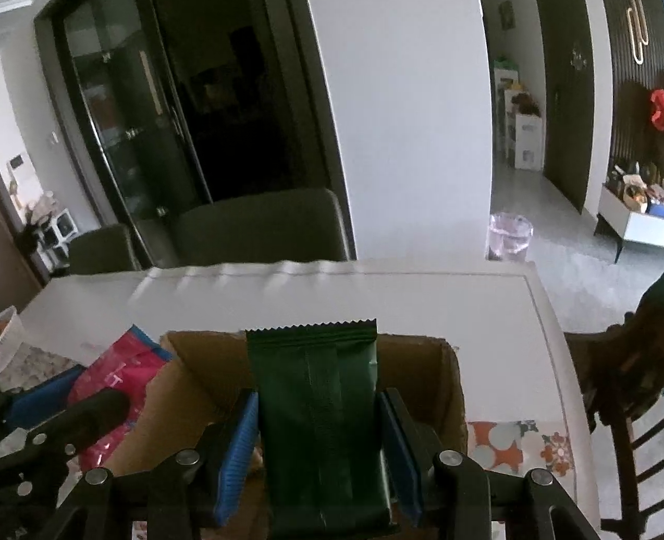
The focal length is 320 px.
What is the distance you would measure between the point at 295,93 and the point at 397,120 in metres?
0.458

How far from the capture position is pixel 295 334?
116mm

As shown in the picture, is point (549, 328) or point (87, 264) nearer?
point (549, 328)

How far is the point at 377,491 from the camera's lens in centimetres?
9.3

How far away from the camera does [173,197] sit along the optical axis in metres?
1.599

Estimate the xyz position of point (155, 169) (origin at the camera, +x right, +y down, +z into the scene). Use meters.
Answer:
(-0.946, -0.575, 1.509)

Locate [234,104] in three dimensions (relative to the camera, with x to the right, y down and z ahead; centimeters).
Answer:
(-44.0, -78.5, 131.4)

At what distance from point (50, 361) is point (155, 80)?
1.338 metres

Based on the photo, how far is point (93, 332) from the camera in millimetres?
531

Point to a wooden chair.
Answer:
[652, 420]

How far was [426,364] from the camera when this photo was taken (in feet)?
0.689

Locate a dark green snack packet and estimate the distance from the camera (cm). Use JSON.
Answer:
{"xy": [322, 420], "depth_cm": 10.4}

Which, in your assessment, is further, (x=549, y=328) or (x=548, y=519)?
(x=549, y=328)

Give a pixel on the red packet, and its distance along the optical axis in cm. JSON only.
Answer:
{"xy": [125, 373], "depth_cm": 12.3}

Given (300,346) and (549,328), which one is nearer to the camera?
(300,346)

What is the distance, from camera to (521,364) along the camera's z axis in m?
0.326

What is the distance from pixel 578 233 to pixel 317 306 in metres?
2.218

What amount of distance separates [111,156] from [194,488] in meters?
2.031

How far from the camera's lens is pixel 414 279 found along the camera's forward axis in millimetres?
492

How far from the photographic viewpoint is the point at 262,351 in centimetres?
11.4
